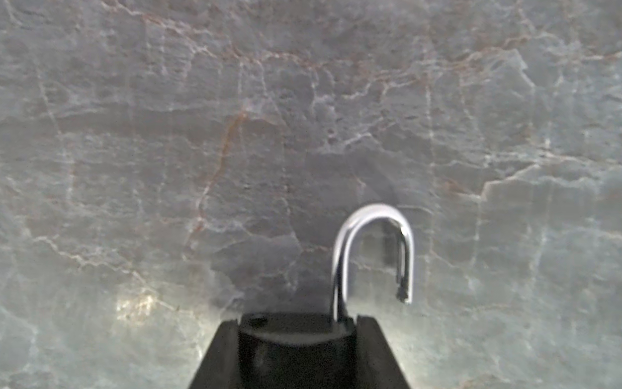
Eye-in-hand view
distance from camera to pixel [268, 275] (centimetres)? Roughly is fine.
11 centimetres

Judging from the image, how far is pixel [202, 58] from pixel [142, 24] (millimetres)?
19 millimetres

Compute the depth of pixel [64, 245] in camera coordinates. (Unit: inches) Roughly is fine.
4 inches

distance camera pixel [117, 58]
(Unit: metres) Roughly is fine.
0.09 metres

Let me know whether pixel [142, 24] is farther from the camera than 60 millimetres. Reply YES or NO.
YES

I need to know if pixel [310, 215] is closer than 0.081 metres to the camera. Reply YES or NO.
NO

